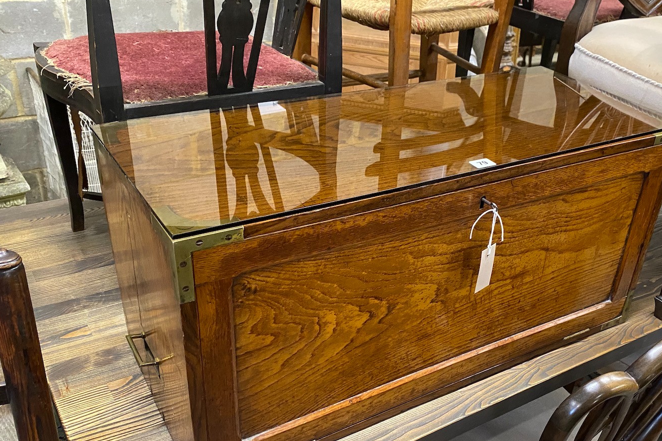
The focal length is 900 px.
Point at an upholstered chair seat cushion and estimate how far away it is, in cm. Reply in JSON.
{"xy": [166, 65], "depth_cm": 150.6}
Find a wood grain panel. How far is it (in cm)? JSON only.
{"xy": [418, 296], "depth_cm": 117.7}
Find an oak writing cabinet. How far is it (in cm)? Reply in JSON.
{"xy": [369, 249], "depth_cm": 109.7}
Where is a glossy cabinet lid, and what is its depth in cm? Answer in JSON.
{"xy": [356, 143], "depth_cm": 119.5}
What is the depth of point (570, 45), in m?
1.625
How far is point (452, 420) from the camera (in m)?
1.254
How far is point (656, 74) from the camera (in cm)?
145.9
